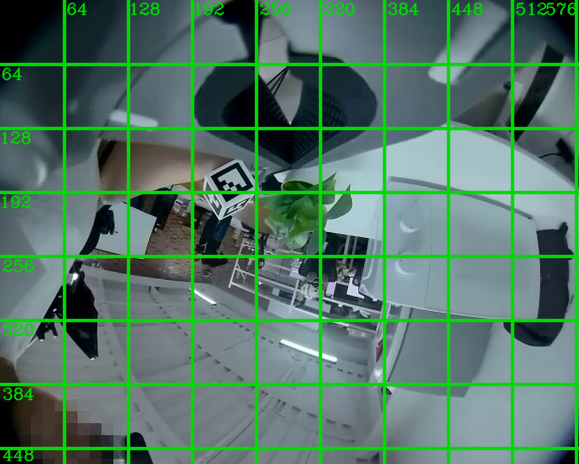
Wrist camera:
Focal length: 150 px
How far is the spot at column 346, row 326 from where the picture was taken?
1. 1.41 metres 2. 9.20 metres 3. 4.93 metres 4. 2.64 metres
4. 2.64 metres
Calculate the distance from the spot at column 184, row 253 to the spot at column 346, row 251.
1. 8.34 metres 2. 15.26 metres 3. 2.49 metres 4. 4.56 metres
4. 4.56 metres
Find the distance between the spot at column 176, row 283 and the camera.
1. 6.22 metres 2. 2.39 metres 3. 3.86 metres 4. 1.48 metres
3. 3.86 metres
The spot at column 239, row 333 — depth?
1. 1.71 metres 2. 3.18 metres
2. 3.18 metres
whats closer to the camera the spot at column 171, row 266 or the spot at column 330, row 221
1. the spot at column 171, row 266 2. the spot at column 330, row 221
2. the spot at column 330, row 221
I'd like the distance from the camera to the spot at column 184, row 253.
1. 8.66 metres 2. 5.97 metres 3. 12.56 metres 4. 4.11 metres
4. 4.11 metres
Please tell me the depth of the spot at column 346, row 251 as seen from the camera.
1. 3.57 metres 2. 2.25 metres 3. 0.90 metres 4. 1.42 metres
2. 2.25 metres
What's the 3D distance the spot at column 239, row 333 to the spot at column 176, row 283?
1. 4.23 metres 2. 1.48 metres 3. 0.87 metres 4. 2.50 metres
4. 2.50 metres
